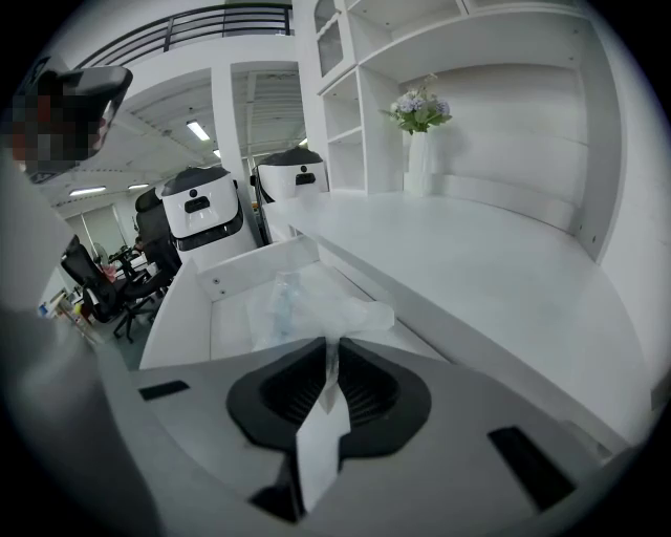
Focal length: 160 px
Prompt: So how far away from us is the spot at <387, 241> in this picture?
Response: 19.1 centimeters

Prompt: is the spot at <257, 237> more distant from the lens than the spot at <230, 295>
Return a boolean.
Response: true

Prompt: Checking: how far is the spot at <474, 194> from my camera right now?
Response: 42.9 centimeters

Prompt: camera to the spot at <384, 206> distance pls
Response: 38.1 centimeters

Prompt: Quick one: the spot at <440, 134> nearer the lens than the spot at <255, 128>? Return a boolean.
Response: true

Prompt: How far is it from the spot at <474, 194> over to the spot at <230, 295>?
Response: 81.0 centimeters

